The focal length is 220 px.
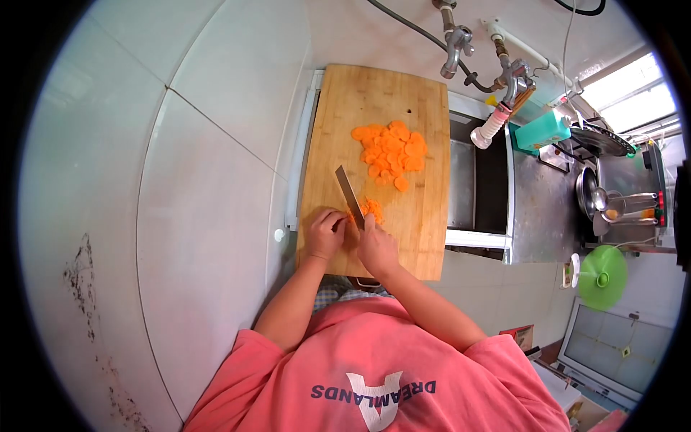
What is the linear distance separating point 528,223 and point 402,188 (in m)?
0.476

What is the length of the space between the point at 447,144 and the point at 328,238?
391 millimetres

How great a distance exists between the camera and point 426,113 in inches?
21.16

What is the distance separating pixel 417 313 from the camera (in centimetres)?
33.9

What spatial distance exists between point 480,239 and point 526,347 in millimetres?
1874

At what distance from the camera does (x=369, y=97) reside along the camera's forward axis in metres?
0.528

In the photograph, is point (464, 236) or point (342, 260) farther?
point (464, 236)

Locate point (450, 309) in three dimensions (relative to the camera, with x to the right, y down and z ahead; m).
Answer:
(0.160, 0.157, 0.326)

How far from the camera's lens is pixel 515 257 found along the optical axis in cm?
57.2

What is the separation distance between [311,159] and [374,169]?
0.498 ft

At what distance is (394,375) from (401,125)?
1.713 ft

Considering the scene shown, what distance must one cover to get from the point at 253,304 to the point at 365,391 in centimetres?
24.0

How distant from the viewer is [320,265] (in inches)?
17.03

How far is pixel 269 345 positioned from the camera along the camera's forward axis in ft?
0.859

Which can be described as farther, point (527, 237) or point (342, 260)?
point (527, 237)

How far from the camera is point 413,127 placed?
1.739ft

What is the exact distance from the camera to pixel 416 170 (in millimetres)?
526

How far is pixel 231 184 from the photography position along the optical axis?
335 mm

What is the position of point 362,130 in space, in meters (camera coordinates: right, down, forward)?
(0.014, -0.206, 0.507)

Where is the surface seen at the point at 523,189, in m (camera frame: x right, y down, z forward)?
(0.553, -0.087, 0.574)
